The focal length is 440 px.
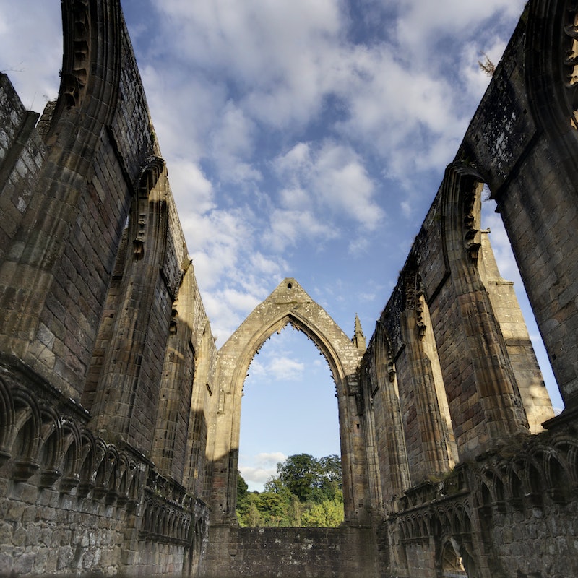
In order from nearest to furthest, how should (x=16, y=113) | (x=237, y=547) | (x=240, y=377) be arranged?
(x=16, y=113) → (x=237, y=547) → (x=240, y=377)

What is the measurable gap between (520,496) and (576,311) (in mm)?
2058

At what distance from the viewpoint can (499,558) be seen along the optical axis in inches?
207

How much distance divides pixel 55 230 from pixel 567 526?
5426 millimetres

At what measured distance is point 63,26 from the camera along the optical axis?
5062 millimetres

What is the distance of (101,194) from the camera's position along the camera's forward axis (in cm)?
527

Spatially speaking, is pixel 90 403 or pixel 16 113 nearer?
pixel 16 113

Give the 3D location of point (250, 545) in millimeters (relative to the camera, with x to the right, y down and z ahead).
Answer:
(-1112, 7367, 12664)

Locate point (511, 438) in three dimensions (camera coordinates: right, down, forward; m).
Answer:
(2.71, 1.82, 5.38)

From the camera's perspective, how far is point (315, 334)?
53.5ft

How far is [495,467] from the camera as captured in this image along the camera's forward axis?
511cm

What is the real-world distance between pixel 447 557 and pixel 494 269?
210 inches

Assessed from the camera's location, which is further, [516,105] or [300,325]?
[300,325]

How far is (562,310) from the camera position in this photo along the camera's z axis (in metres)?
4.45

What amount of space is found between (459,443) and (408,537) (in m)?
3.82

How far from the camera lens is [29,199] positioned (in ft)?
13.7

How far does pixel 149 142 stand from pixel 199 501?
29.5 feet

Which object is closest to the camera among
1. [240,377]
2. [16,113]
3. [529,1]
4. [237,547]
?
[16,113]

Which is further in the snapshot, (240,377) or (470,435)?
(240,377)

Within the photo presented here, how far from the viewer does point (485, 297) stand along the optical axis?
21.3 feet

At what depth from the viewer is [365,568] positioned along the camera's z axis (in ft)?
39.9

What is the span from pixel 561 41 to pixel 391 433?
9029 millimetres

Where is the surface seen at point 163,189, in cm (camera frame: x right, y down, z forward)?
(-222, -176, 779)
